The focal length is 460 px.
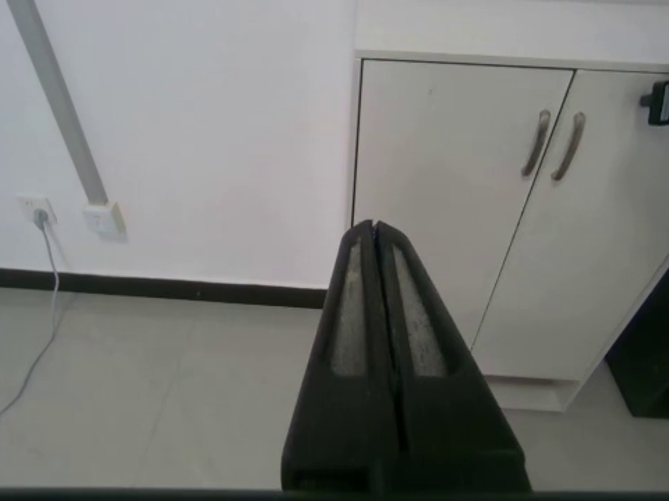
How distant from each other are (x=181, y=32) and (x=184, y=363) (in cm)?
72.7

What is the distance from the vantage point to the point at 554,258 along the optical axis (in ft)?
2.363

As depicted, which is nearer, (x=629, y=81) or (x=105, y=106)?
(x=629, y=81)

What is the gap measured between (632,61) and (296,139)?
0.575m

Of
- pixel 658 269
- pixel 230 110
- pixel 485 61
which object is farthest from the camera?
pixel 230 110

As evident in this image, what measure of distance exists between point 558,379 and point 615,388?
0.849ft

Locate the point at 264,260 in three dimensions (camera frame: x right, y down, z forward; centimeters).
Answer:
(-17.6, 2.7, 115.0)

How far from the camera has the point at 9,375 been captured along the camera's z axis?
3.528 ft

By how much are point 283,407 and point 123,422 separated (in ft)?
1.147

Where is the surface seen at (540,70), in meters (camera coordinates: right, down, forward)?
(0.238, -0.209, 0.530)

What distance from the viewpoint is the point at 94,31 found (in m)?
0.801

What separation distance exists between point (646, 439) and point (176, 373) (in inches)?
42.80

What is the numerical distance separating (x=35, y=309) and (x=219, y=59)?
2.843 feet

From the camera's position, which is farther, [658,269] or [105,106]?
[105,106]

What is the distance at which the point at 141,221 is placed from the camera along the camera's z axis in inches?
42.73

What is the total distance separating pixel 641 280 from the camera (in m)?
0.737

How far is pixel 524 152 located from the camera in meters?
0.602

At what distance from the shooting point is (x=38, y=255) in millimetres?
1185

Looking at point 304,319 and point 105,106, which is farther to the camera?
point 304,319

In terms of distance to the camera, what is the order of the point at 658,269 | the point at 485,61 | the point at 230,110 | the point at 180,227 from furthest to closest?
the point at 180,227, the point at 230,110, the point at 658,269, the point at 485,61

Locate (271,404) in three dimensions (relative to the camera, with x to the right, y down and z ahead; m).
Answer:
(-0.143, 0.349, 1.035)

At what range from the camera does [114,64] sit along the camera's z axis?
838 millimetres

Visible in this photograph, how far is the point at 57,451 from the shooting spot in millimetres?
945
